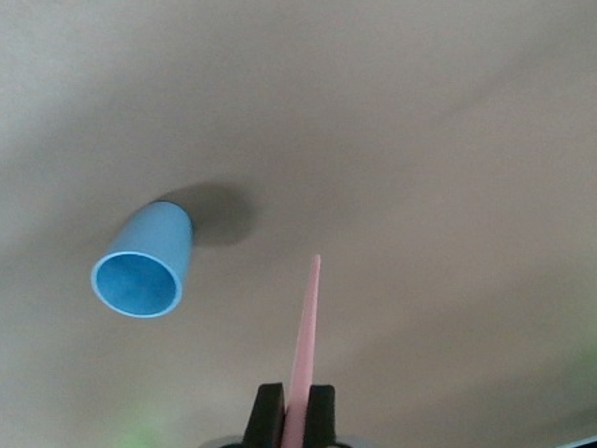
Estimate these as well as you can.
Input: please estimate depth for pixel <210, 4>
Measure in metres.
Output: Depth: 0.434 metres.
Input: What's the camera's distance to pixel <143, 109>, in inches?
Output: Looks like 19.3 inches.
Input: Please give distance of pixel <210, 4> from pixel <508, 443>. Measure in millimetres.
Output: approx 724 millimetres
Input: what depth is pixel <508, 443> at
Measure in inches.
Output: I'd say 30.1 inches.
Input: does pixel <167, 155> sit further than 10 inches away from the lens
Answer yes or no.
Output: yes
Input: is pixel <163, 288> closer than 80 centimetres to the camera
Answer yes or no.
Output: yes
